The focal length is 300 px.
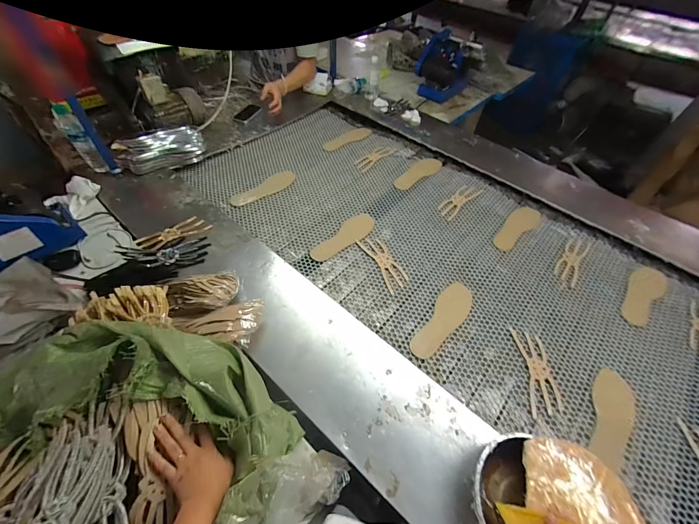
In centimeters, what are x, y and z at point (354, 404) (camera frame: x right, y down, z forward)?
(1.1, 30.4, 64.0)

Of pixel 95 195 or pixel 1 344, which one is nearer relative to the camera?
pixel 1 344

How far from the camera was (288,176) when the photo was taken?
45.23 inches

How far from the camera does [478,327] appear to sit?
2.622 ft

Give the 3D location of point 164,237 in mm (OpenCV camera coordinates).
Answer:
(-546, -73, 886)

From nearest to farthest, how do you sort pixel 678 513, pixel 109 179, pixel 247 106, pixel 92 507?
pixel 92 507, pixel 678 513, pixel 109 179, pixel 247 106

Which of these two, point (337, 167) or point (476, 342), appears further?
point (337, 167)

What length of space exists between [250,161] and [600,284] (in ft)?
4.171

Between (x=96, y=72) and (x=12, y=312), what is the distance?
103.0 centimetres

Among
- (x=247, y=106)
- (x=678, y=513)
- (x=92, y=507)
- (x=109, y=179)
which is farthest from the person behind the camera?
(x=247, y=106)

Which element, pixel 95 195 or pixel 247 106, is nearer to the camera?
pixel 95 195

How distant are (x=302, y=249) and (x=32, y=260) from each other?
66.3 centimetres

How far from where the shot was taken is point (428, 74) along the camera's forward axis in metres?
1.496

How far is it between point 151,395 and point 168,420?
0.053 metres

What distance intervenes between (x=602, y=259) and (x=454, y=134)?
2.578 ft

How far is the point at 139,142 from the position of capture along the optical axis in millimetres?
1061

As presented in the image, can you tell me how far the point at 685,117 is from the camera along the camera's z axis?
5.189 ft

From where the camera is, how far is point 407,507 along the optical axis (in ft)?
1.742

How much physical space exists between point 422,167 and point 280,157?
58.2cm

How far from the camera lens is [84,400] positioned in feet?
1.689

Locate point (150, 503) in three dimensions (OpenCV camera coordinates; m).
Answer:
(-0.315, 0.383, 0.475)

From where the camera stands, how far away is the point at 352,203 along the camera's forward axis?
107.4 cm

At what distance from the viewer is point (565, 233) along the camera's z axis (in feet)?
3.343
